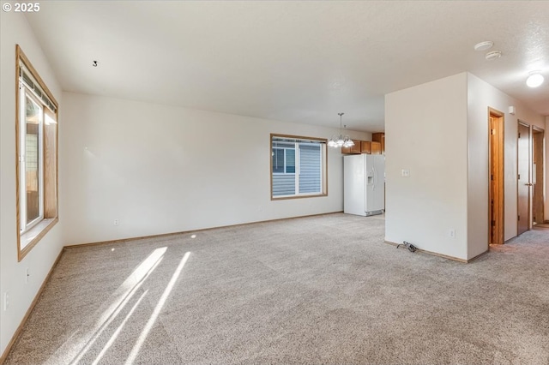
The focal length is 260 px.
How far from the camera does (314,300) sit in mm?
2545

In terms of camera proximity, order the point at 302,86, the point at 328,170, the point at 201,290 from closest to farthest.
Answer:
the point at 201,290 < the point at 302,86 < the point at 328,170

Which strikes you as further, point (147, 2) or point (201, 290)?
point (201, 290)

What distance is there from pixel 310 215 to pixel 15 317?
6.18 metres

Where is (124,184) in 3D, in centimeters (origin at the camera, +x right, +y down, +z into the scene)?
(-275, 4, 484)

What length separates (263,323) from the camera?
2166mm

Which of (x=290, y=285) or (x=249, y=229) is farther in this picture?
(x=249, y=229)

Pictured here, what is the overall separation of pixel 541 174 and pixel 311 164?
17.5ft

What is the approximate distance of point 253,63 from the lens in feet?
10.7

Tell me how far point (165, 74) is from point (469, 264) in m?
4.80

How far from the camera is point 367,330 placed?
2049mm

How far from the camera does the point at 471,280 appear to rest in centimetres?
297

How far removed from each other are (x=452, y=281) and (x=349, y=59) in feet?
9.21

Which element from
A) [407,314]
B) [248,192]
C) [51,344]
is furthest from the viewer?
[248,192]

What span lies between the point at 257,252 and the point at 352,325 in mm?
2231

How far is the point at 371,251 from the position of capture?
4117 mm

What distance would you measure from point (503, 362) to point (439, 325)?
0.44 metres

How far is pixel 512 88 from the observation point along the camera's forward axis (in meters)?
4.20

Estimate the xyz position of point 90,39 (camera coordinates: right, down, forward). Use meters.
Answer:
(-1.86, -1.45, 2.67)

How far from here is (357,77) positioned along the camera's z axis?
374 centimetres

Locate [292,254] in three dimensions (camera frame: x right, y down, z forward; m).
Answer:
(0.28, 1.10, 4.05)

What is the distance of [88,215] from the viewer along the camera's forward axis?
179 inches

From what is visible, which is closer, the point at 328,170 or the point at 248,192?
the point at 248,192
